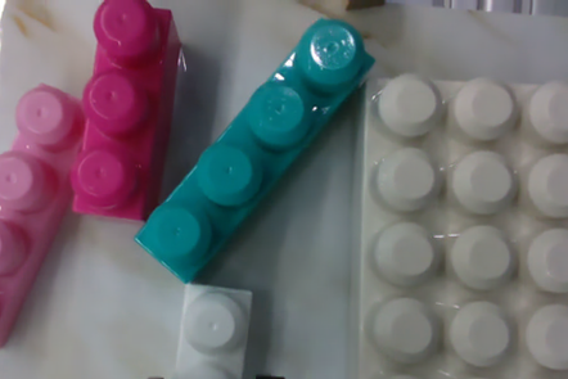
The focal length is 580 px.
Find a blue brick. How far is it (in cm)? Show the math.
Location: (270, 134)
Edges: (161, 261), (356, 31)
Size in the image = √((356 − 161)² + (261 − 31)²) = 302 px
Physical size ≈ 12.1 cm
Depth = focal length × physical size ÷ size in the image = 580 × 12.1 ÷ 302 = 23.2 cm
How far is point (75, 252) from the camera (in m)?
0.290
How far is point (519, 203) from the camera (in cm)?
25.1
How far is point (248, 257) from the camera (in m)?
0.286
